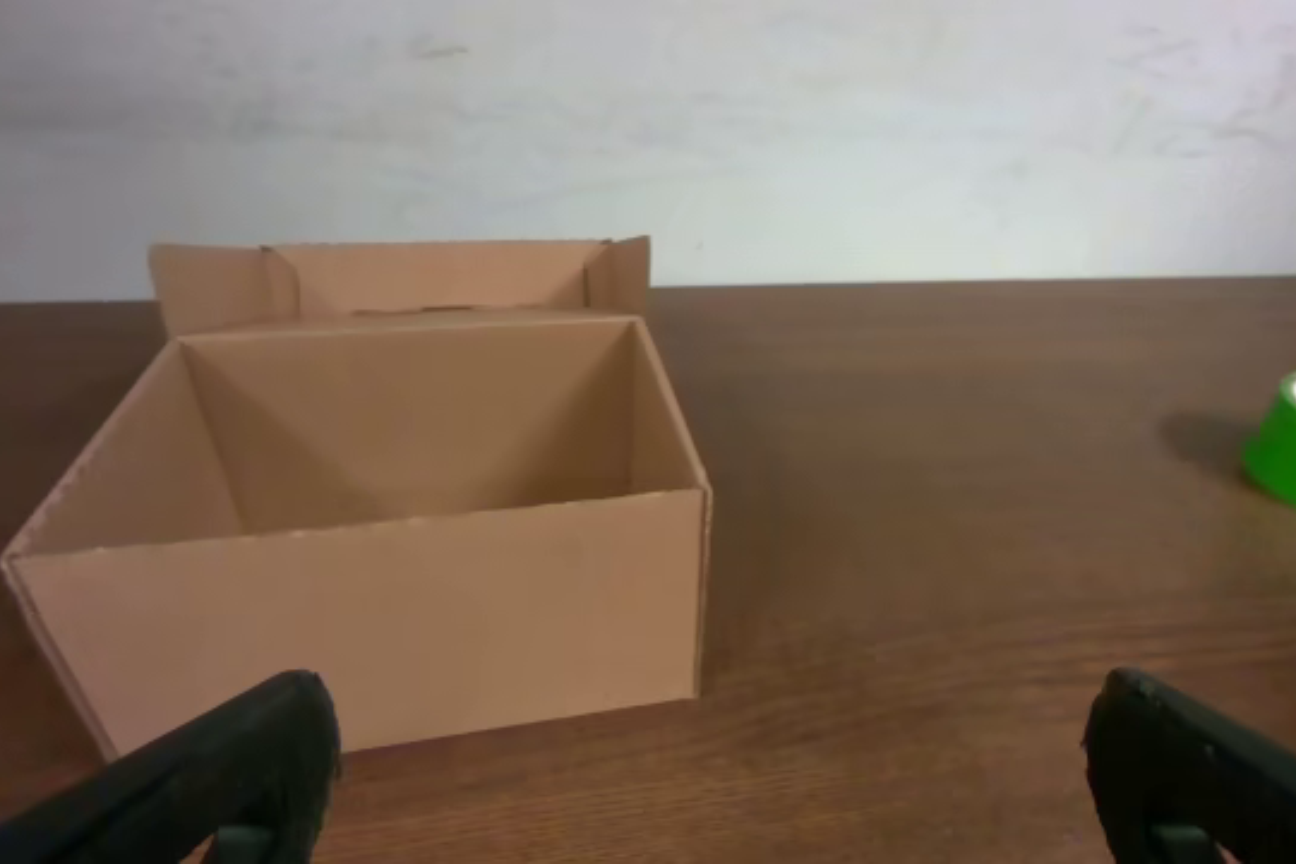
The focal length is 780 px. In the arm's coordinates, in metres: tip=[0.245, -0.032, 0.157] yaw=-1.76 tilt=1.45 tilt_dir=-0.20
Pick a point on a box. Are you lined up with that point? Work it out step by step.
Box: pixel (378, 500)
Going straight down, the gripper lands: below the picture
Gap right in the picture ≈ -0.151 m
Gap up in the picture ≈ 0.230 m
Picture right, in the arm's axes = (cos(yaw), sin(yaw)) = (cos(-1.76), sin(-1.76)) = (-0.188, -0.982)
Picture up, in the arm's axes = (-sin(yaw), cos(yaw)) = (0.982, -0.188)
Move = gap right × picture right + gap up × picture up = -0.151 × (-0.188, -0.982) + 0.230 × (0.982, -0.188) = (0.254, 0.105) m
Target = tip + move = (0.245, -0.032) + (0.254, 0.105) = (0.499, 0.073) m
Length of the move = √(0.254² + 0.105²) = 0.275 m
Lined up (within 0.02 m)? 0.275 ≥ 0.02, so no
